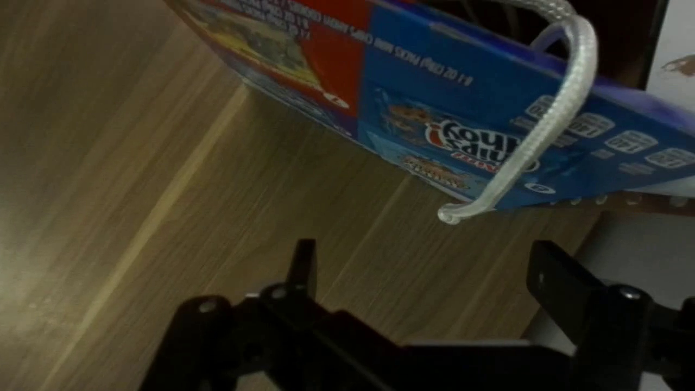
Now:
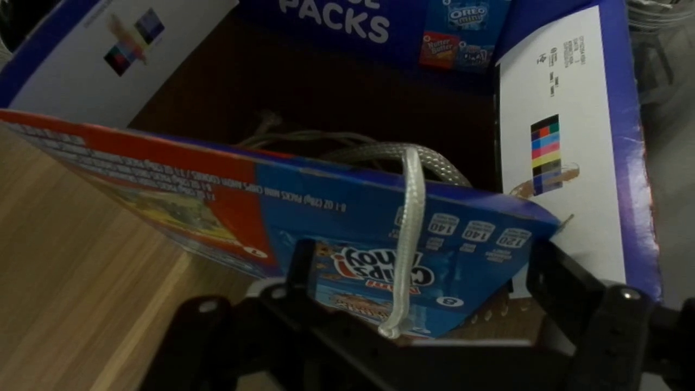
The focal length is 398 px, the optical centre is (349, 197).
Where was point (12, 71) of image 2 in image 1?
out of view
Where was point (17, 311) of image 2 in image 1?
[82, 119]
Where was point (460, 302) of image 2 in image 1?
[551, 191]
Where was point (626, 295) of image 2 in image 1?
on the gripper
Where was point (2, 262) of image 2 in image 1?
[61, 66]
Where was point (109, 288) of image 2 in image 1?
[168, 110]
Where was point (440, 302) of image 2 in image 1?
[527, 186]
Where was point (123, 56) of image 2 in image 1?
out of view
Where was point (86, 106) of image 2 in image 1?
out of view
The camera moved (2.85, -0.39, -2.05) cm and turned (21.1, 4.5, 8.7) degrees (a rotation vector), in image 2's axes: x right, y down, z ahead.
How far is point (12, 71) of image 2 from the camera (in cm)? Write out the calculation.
Match in image 1: out of view, so can't triangulate
Estimated depth ≈ 17.0 cm
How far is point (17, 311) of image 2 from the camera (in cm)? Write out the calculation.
Match in image 1: (82, 119)
Lens distortion: small
With the camera's turn undone = (82, 119) rotated by (-21.1, -4.5, -8.7) degrees = (31, 314)
Shift in x = 31 - 17 = 14 px
Pixels from centre = 31 - 349 = -318 px
Depth = (focal length × move right - pixels from centre × move ahead) / shift = (398 × 2.85 - (-318) × (-2.05)) / 14 = (1134.3 - 651.9) / 14 = 482.4 / 14 = 34.5 cm
